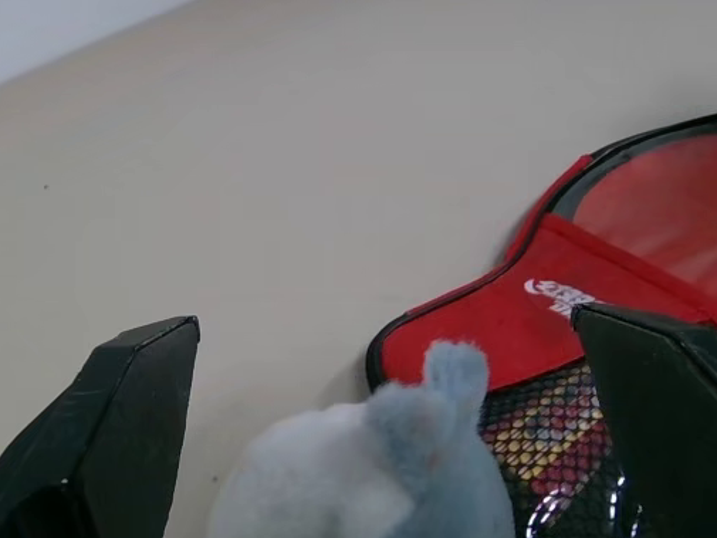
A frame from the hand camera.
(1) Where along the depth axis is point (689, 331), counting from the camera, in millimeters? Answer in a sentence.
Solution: Seen from the camera, point (689, 331) lies at a depth of 80 mm.
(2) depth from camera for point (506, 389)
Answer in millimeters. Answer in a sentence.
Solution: In this image, the depth of point (506, 389) is roughly 180 mm.
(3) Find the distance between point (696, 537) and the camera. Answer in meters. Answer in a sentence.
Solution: Point (696, 537) lies at roughly 0.07 m from the camera.
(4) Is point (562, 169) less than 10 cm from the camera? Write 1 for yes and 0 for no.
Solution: 0
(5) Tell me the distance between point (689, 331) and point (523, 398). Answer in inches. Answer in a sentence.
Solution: The estimated distance from point (523, 398) to point (689, 331) is 4 in.
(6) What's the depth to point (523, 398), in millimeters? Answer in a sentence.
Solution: Point (523, 398) sits 176 mm from the camera.
